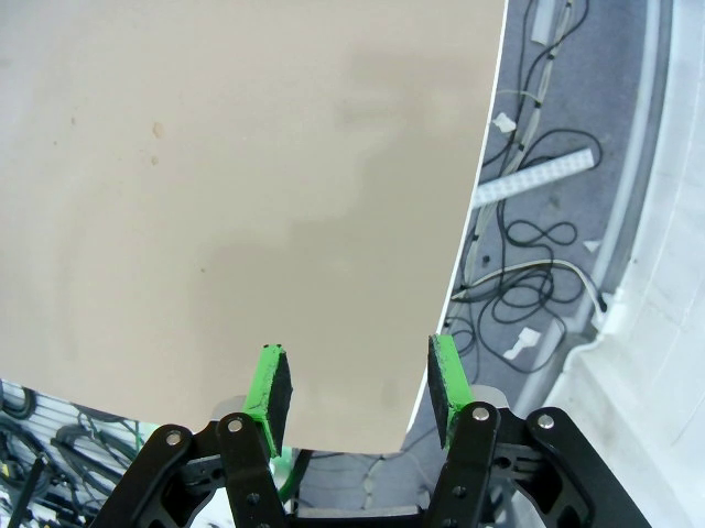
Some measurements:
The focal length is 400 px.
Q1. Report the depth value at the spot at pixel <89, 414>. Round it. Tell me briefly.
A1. Looks like 53 cm.

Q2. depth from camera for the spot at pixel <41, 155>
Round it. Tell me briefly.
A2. The depth is 24 cm.

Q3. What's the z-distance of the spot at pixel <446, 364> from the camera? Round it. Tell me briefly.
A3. I'd say 13 cm.

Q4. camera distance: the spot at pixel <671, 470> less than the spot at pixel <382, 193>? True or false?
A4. False.

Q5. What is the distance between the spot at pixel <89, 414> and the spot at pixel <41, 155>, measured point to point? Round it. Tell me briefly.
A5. 47 cm

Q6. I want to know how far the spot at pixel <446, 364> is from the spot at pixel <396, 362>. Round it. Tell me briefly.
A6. Best guess: 21 cm.

